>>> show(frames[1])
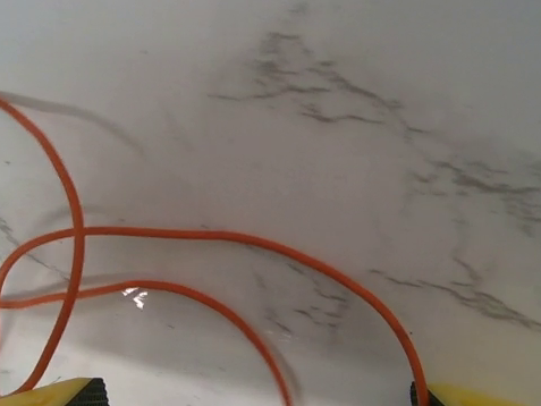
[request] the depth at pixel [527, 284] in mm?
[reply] Approximately 82 millimeters
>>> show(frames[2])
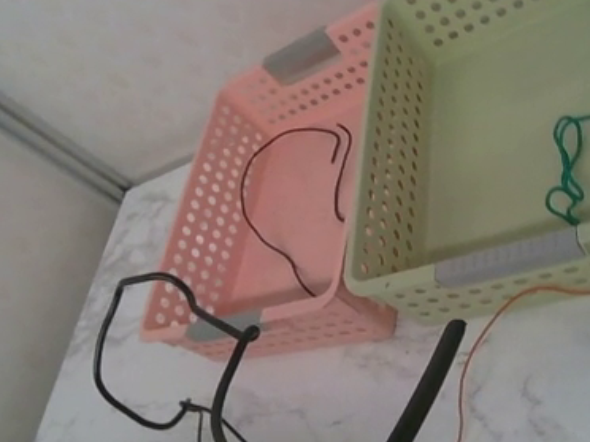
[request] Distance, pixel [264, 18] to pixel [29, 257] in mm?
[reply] Approximately 450 millimeters
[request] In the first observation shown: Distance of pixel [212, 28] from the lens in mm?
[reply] Approximately 84 millimeters
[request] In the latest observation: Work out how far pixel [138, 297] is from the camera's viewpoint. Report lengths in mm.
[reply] Approximately 730 millimeters
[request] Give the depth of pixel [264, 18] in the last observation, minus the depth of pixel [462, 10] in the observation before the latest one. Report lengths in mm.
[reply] 576 millimeters
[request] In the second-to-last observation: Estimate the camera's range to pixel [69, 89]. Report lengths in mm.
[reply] Approximately 92 millimeters
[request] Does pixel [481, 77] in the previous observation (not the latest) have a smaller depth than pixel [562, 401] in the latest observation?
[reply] Yep
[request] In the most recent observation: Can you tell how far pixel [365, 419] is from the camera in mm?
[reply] Approximately 426 millimeters
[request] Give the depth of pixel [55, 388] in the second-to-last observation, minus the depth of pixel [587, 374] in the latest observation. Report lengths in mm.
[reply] -258 millimeters
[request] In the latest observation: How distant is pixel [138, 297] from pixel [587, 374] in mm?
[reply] Approximately 522 millimeters
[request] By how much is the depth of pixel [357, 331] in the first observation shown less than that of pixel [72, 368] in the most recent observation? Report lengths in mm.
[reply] 658 millimeters
